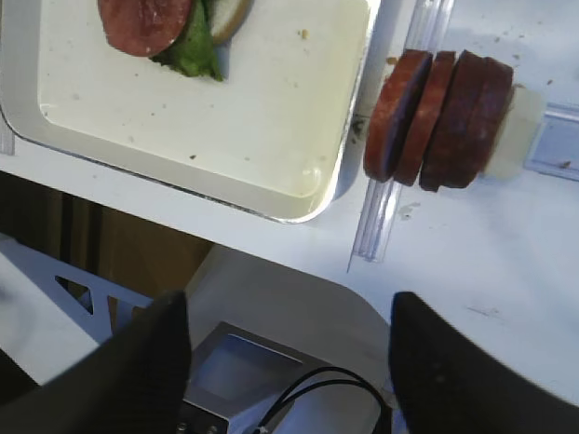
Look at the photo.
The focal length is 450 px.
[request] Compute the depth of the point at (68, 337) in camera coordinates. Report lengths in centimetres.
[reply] about 50.4 cm
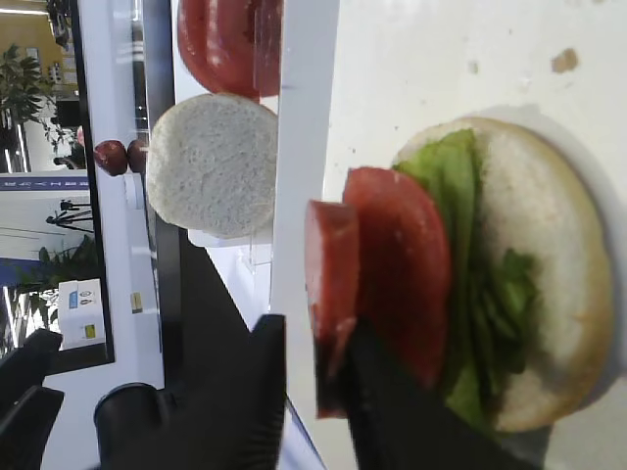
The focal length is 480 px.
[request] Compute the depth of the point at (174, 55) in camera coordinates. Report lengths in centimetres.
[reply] about 65.1 cm
